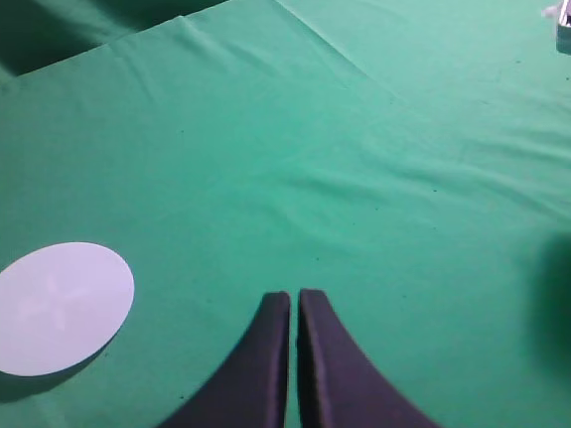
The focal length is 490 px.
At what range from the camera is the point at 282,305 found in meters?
0.108

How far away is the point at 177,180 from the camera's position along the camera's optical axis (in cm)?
47.6

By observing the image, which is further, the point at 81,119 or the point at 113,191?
the point at 81,119

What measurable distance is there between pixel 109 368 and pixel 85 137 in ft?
0.954

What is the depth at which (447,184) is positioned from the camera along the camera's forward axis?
41.6 cm

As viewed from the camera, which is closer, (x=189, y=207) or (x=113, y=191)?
(x=189, y=207)

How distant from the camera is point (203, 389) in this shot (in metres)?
0.077

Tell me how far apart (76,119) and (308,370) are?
0.558 metres

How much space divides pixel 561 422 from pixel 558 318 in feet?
0.224

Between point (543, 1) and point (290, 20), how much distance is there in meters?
0.311

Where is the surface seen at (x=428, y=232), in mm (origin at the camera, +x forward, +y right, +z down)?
(387, 113, 15)

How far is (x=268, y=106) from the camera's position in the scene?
531 mm

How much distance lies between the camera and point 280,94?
1.782ft

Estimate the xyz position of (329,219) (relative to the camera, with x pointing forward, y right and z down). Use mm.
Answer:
(411, 37, 5)

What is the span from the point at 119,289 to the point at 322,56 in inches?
14.11

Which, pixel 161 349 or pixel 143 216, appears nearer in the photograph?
pixel 161 349

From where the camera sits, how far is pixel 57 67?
0.664 meters

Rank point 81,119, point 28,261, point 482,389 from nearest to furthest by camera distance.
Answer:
point 482,389
point 28,261
point 81,119

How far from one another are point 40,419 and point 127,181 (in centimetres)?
22.7

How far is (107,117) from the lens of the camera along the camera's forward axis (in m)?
0.566

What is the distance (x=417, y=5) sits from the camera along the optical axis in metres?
0.625

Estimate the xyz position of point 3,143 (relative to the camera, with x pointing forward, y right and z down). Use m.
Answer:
(0.563, -0.323, -0.081)

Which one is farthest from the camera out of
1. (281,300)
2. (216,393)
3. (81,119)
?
(81,119)
